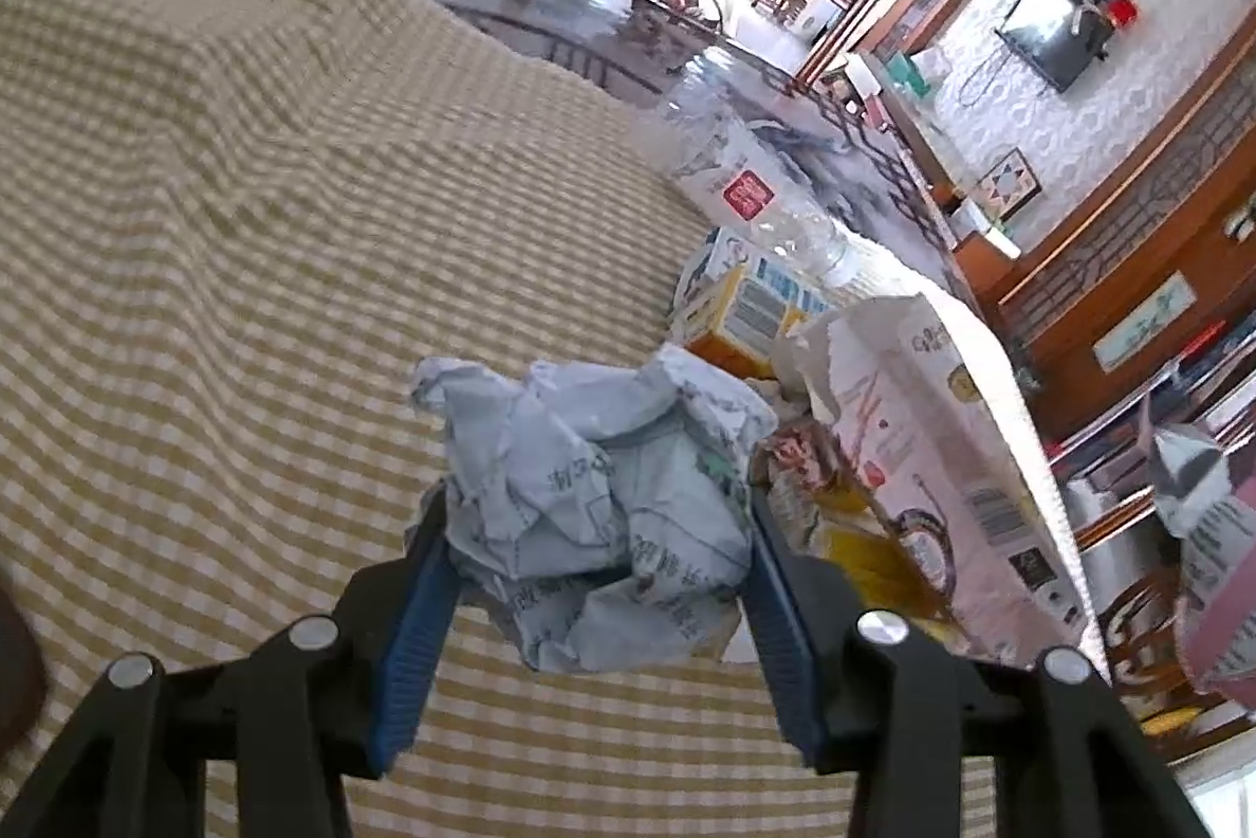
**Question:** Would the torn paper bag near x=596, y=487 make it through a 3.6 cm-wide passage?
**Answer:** nope

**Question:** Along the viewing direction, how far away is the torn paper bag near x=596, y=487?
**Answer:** 10.0 cm

